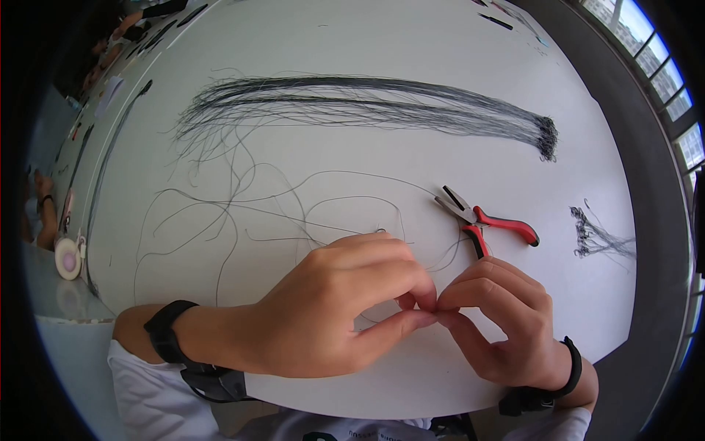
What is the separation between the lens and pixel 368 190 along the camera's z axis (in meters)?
0.198

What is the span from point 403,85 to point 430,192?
0.135m

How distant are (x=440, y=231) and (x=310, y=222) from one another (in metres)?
0.114

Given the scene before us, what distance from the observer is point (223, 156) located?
199mm

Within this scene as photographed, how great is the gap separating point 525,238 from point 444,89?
7.66 inches

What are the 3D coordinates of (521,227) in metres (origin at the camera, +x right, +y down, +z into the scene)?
(0.152, 0.004, 0.186)

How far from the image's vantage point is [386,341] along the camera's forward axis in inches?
4.25

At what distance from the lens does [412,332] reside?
0.118m

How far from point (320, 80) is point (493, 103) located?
21.8 centimetres

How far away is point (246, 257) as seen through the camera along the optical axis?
0.180 metres

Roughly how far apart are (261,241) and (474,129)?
25.0 centimetres

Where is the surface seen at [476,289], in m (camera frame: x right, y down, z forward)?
(0.058, 0.036, 0.107)

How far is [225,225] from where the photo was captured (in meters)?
0.185

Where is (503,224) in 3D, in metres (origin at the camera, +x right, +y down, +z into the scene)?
(0.129, 0.002, 0.186)

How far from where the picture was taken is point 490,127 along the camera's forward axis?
0.222m

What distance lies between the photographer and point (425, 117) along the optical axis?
0.218m

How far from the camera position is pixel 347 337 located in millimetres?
101

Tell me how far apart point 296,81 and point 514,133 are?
0.904 feet
